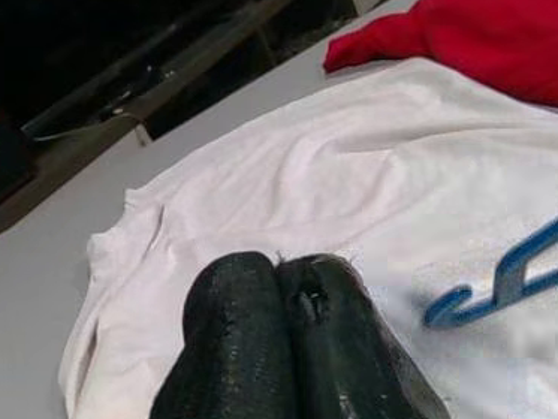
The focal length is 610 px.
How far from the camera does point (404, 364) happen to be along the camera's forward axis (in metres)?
0.071

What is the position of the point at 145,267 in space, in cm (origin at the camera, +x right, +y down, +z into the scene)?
(-9.9, 4.3, 44.4)

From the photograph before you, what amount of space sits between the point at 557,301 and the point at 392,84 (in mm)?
332

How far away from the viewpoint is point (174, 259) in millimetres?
441

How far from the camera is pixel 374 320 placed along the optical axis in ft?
0.247

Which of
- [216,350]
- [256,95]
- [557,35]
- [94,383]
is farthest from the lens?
[256,95]

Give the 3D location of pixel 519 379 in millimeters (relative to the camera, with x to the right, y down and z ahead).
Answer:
(90, 64, 231)

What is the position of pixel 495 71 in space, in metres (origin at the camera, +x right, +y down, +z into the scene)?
(0.158, -0.101, 0.461)

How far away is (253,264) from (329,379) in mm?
27

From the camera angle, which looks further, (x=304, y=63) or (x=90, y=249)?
(x=304, y=63)

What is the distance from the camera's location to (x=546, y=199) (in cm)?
32.3

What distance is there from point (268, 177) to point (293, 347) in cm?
42.8

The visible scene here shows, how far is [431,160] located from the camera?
40.8 cm

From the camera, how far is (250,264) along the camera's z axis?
0.087 m

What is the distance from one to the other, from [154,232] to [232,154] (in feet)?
0.387

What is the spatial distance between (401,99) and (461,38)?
7.4 cm

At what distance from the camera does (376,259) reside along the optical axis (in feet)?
1.116

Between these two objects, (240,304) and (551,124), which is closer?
(240,304)

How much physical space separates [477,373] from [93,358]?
0.757ft

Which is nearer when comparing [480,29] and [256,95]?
[480,29]

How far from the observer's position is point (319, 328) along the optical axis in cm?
7.1

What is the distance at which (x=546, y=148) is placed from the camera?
14.30 inches

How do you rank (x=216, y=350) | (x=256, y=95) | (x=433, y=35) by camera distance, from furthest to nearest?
(x=256, y=95)
(x=433, y=35)
(x=216, y=350)
